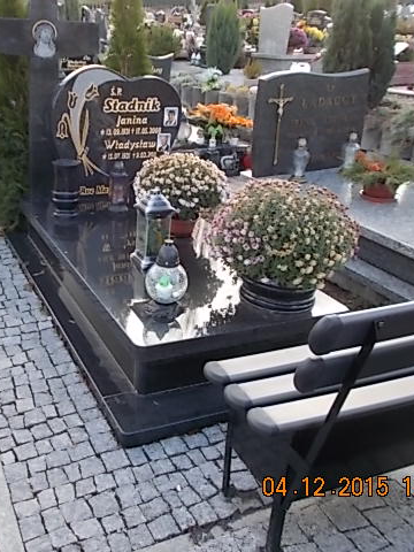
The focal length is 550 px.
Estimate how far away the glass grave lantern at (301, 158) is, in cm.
416.7
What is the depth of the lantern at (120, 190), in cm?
357.1
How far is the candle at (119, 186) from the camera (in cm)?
357.1
